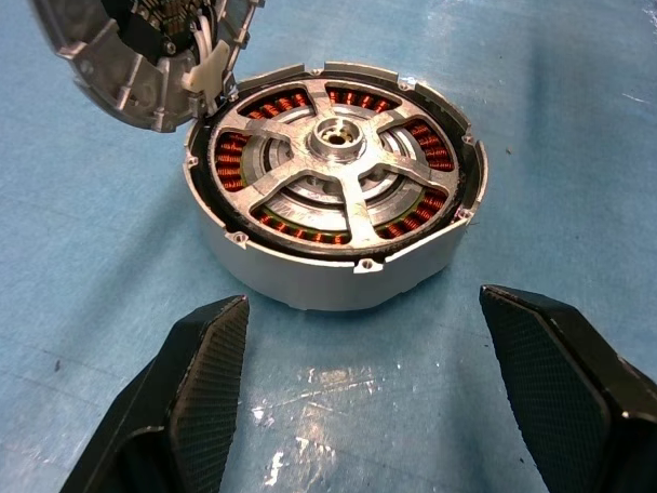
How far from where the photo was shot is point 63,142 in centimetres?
17.4

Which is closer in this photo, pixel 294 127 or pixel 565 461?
pixel 565 461

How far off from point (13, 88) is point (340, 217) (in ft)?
0.579

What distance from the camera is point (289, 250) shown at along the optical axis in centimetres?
11.2

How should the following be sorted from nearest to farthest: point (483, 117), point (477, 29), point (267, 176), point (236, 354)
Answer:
point (236, 354) → point (267, 176) → point (483, 117) → point (477, 29)

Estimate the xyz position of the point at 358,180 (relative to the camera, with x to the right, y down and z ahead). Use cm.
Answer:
(0.9, -2.0, 12.8)

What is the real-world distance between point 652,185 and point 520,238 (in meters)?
0.074

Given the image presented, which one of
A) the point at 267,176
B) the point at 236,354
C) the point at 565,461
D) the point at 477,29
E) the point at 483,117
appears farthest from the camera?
the point at 477,29

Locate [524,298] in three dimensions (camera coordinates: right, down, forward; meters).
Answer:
(0.040, 0.011, 0.086)

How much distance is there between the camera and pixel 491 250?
0.154 m

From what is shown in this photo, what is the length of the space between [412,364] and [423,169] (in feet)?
0.197

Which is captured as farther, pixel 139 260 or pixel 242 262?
pixel 139 260

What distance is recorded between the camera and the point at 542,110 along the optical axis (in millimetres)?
207

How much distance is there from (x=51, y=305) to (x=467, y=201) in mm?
133

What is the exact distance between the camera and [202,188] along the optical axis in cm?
12.5

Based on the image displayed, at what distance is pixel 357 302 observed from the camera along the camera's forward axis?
0.119 meters

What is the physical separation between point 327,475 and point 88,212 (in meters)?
0.122

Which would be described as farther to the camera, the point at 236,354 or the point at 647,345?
the point at 647,345

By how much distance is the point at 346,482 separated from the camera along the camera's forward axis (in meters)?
0.108

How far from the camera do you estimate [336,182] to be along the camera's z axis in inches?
4.98

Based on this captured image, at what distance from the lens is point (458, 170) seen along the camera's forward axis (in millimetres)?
134

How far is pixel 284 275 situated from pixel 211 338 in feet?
0.113

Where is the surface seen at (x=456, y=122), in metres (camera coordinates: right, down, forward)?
(0.044, -0.042, 0.145)
